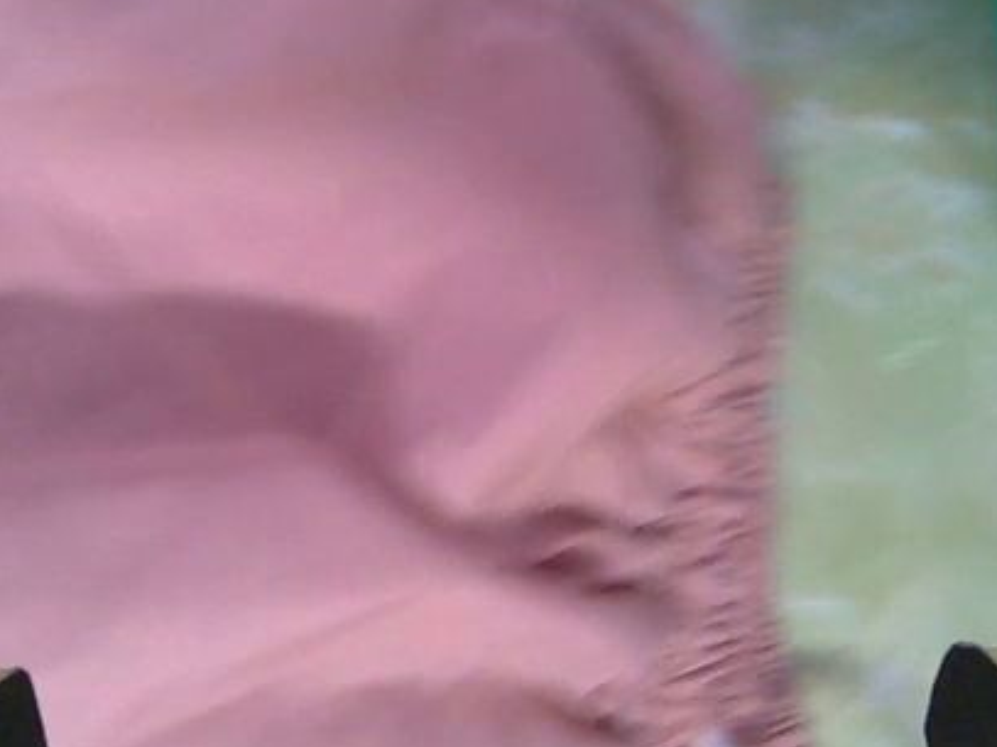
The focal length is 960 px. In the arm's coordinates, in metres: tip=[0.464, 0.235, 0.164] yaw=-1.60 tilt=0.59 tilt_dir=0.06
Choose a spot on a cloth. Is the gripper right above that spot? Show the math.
Cloth: at (231, 287)
Spot straight below the gripper: (521, 567)
Error right in the image ~ -0.073 m
Error up in the image ~ 0.073 m
Image right, in the arm's axes = (cos(yaw), sin(yaw)) = (cos(-1.60), sin(-1.60)) = (-0.029, -1.000)
Image up, in the arm's axes = (-sin(yaw), cos(yaw)) = (1.000, -0.029)
Move = error right * image right + error up * image up = -0.073 * (-0.029, -1.000) + 0.073 * (1.000, -0.029) = (0.075, 0.071) m
New position = tip + move = (0.464, 0.235) + (0.075, 0.071) = (0.539, 0.306) m
Length of the move = sqrt(0.075**2 + 0.071**2) = 0.103 m
Lined up (within 0.02 m)? 0.103 >= 0.02, so no
